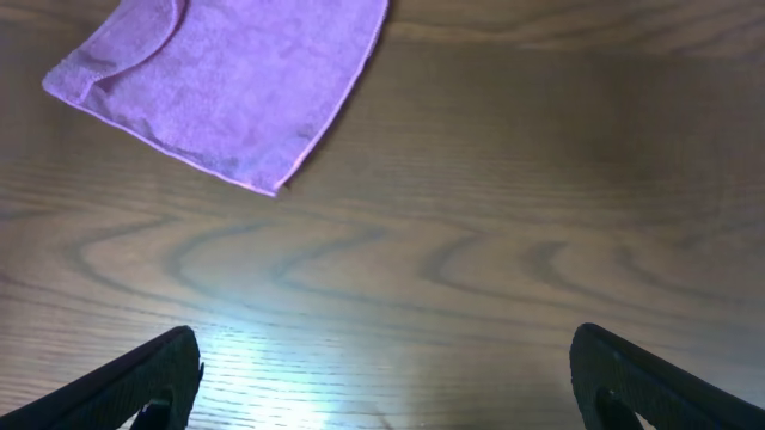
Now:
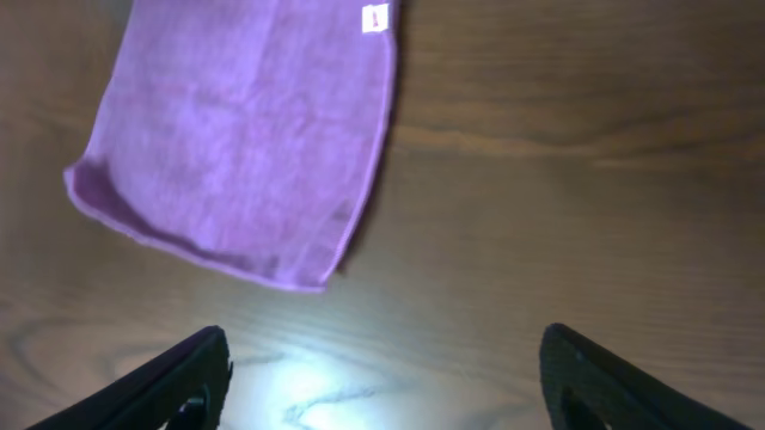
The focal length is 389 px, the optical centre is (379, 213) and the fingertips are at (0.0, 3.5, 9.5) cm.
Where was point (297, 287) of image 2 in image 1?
[253, 188]
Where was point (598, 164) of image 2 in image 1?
[520, 47]
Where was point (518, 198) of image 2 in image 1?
[460, 81]
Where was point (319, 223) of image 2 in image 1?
[283, 137]
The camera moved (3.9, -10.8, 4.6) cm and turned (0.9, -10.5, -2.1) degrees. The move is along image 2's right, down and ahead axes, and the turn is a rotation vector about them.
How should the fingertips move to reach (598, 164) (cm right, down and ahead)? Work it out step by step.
Match in image 1: (520, 47)
Lens distortion: small
With the camera's turn undone = (520, 47) rotated by (-0.9, 10.5, 2.1) degrees = (613, 46)
Shift in y = 46 - 164 = -118 px
Pixels from centre = 46 - 213 = -167 px
Depth = (focal length * move down - pixels from centre * move ahead) / shift = (389 * (-10.8) - (-167) * 4.6) / (-118) = (-4201.2 - (-768.2)) / (-118) = -3433 / (-118) = 29.1 cm
Right of the camera = (x - centre x) * depth / focal length = (598 - 379) * 29.1 / 389 = 16.4 cm
Down from the camera = (y - centre y) * depth / focal length = (164 - 213) * 29.1 / 389 = -3.7 cm
Offset = (right, down, depth) - fingertips = (16.4, -3.7, 29.1) - (0.0, 3.5, 9.5) = (16.4, -7.2, 19.6) cm
Would closing now pinch that exact spot? no
